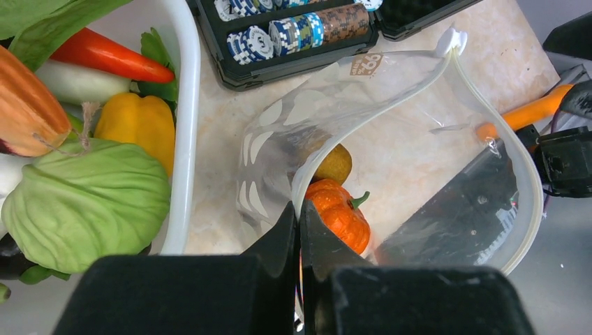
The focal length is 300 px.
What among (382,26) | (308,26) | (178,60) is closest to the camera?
(178,60)

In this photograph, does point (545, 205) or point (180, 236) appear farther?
point (545, 205)

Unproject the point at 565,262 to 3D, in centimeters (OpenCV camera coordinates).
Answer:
(45.3, 16.2, 51.1)

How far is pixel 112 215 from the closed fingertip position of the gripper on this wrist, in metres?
0.128

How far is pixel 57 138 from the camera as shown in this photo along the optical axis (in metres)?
0.180

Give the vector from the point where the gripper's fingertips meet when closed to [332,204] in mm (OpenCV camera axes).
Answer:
(27, 12, 112)

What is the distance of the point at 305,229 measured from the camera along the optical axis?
0.105 m

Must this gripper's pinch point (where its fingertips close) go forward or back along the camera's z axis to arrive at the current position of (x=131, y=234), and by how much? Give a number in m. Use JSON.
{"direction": "forward", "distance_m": 0.050}

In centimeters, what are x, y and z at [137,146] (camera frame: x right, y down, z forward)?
(-12.4, -1.6, 22.8)

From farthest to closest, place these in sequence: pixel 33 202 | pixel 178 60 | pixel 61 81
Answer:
pixel 61 81 > pixel 178 60 > pixel 33 202

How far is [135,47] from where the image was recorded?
290 mm

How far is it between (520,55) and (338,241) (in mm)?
636

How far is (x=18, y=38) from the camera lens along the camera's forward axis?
186 millimetres

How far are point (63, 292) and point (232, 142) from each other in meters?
0.226

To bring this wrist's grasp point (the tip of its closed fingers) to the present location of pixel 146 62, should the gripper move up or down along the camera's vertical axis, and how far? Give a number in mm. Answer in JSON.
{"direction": "up", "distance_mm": 113}

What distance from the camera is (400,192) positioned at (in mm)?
431

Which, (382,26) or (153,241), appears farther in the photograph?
(382,26)

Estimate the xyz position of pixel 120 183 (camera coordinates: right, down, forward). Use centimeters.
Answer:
(-12.0, 1.0, 20.0)

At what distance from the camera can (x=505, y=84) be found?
0.523 metres

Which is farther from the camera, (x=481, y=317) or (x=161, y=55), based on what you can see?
(x=161, y=55)

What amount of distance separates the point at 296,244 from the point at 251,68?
0.272 m

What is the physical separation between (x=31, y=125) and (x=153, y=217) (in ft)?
0.287

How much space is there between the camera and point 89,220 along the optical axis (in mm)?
184

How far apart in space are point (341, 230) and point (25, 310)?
306mm

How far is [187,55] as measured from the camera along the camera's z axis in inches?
8.54

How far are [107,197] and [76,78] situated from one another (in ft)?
0.472

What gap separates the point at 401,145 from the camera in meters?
0.441
